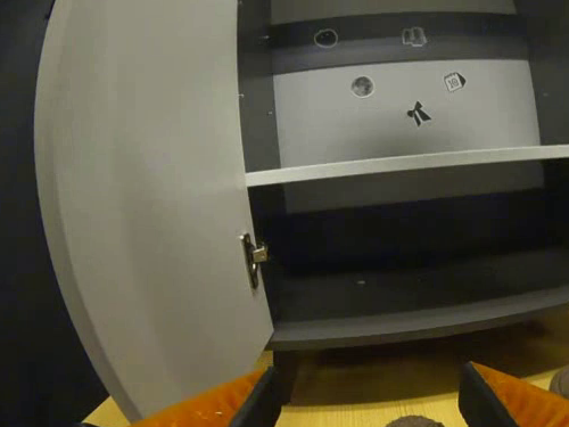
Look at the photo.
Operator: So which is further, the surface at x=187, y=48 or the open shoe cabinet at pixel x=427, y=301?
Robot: The open shoe cabinet at pixel x=427, y=301.
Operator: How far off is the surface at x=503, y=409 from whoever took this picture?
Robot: 8.7 centimeters.
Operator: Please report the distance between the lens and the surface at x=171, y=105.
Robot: 25.8 centimeters.
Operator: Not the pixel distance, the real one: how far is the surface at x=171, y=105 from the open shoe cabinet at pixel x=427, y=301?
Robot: 38.8 centimeters.
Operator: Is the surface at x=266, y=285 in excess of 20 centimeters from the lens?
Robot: Yes.
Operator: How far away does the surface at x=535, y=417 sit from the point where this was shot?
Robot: 7.6 centimeters.
